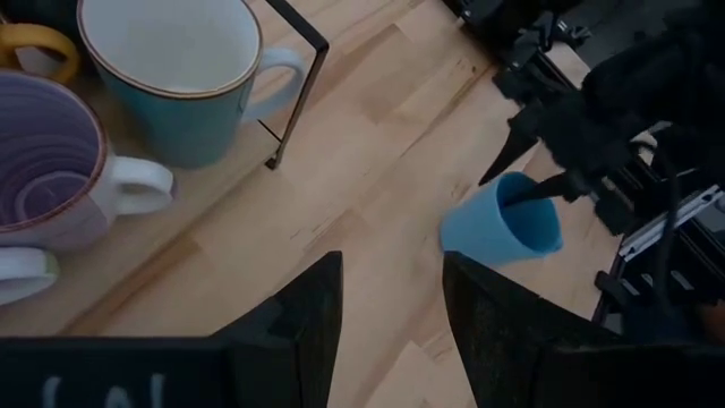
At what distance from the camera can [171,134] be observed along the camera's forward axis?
0.804 feet

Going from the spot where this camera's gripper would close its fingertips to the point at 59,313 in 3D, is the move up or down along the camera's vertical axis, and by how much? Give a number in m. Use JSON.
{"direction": "down", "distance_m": 0.050}

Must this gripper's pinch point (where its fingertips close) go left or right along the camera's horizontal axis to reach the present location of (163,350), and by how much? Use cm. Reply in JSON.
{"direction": "left", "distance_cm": 2.9}

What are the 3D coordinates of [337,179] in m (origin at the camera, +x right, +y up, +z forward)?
(-0.031, 0.030, 0.403)

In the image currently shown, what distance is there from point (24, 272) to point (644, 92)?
0.42 meters

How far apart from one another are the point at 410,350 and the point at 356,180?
0.19 meters

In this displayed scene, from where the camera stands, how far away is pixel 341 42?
46.6 centimetres

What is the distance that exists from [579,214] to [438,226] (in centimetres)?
25.7

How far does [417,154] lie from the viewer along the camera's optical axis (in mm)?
459

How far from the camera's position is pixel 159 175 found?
21.7cm

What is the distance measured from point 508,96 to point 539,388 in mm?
341

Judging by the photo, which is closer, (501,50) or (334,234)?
(334,234)

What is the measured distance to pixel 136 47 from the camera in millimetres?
198

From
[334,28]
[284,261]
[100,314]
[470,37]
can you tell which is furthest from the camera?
[470,37]

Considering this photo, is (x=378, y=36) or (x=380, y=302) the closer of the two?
(x=380, y=302)

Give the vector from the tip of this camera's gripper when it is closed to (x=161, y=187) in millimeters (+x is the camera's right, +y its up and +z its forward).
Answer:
(-133, 31, 111)

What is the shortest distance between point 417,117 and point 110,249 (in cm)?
36.4

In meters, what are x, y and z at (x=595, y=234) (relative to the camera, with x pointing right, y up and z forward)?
(0.346, -0.040, 0.548)

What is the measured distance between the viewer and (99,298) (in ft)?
0.82

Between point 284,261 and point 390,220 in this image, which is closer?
point 284,261

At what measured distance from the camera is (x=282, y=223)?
0.36 metres

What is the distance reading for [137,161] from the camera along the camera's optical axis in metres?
0.21

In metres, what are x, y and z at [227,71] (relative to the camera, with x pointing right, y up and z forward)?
(-0.079, 0.078, 0.210)

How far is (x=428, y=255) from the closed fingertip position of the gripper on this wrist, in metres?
0.32

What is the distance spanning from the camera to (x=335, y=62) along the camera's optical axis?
0.45 metres

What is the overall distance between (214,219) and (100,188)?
148 mm

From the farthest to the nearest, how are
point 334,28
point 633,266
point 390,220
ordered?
point 633,266 → point 334,28 → point 390,220
